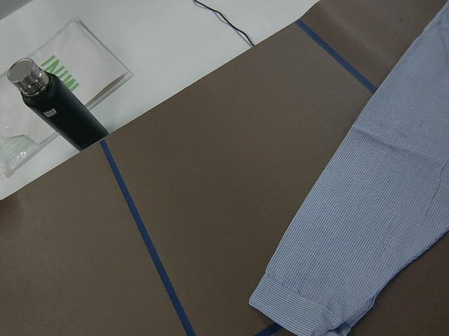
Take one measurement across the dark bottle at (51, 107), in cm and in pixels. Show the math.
Real size: about 6.7 cm
Edges: (42, 117), (69, 90)
Size in the image = sqrt((69 - 42)^2 + (117 - 90)^2) = 38 px
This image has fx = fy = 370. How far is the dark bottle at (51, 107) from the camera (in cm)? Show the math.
Depth = focal length * real size / size in the image = 370 * 6.7 / 38 = 65.2 cm
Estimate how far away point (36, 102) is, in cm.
62.6
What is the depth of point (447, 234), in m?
0.44
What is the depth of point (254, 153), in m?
0.55
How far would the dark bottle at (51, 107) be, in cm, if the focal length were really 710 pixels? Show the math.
Depth = focal length * real size / size in the image = 710 * 6.7 / 38 = 125.2 cm
